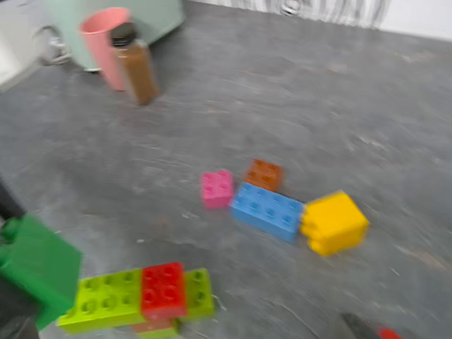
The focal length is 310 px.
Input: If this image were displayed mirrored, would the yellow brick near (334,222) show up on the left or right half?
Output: left
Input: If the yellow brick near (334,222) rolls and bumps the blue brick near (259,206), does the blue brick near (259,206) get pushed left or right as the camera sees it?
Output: left
